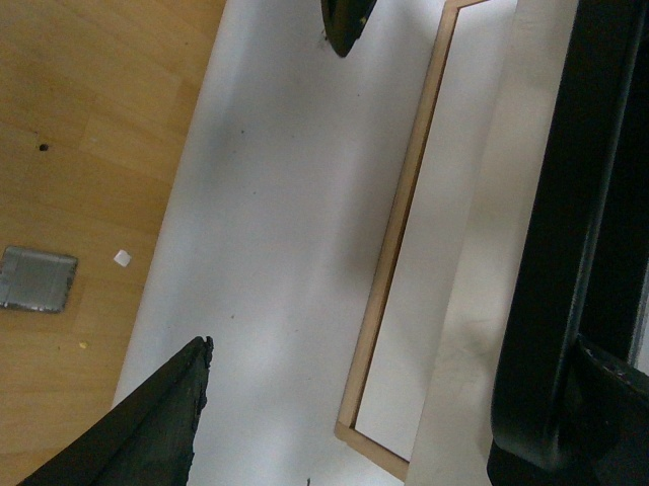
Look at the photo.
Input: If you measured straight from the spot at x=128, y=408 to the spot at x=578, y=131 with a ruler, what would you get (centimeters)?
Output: 11.5
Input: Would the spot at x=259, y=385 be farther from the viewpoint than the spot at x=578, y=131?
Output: yes
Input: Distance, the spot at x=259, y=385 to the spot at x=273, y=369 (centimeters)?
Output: 1.3
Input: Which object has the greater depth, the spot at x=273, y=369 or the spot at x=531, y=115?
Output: spot at x=273, y=369
